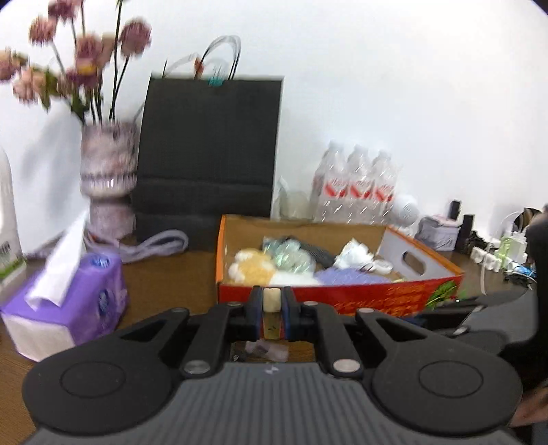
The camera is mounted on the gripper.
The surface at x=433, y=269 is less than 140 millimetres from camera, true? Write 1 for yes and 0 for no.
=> 0
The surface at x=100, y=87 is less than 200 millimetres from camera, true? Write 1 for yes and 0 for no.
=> 0
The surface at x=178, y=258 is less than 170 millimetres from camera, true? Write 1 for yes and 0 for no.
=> 0
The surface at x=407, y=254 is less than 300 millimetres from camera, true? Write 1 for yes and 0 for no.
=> 0
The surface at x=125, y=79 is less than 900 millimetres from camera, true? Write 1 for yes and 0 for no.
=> 1
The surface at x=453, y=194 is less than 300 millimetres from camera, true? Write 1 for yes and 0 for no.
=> 0
